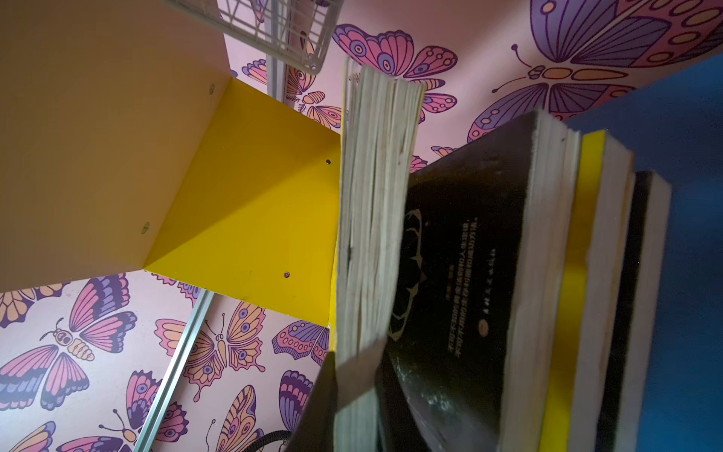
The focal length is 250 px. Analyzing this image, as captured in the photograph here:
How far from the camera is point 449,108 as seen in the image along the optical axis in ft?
1.322

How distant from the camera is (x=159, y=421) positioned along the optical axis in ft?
1.794

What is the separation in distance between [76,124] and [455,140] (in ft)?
1.588

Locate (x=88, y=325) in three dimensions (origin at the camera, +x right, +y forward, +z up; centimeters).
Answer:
(-56.7, 54.1, -21.0)

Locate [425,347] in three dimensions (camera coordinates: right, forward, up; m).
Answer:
(0.039, 0.141, -0.066)

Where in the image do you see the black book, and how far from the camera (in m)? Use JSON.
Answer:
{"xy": [462, 274], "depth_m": 0.127}

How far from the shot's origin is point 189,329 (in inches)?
22.36

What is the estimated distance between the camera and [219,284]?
9.83 inches

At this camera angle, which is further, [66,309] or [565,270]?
[66,309]

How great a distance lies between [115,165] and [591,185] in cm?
23.8

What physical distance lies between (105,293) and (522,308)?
76.6 centimetres

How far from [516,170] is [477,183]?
0.079ft

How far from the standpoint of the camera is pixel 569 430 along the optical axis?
0.284 feet

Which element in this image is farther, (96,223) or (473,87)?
(473,87)

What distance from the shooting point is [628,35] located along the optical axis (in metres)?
0.228

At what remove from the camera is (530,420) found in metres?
0.091

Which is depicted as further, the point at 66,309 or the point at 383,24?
the point at 66,309

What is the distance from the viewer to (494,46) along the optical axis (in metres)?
0.285
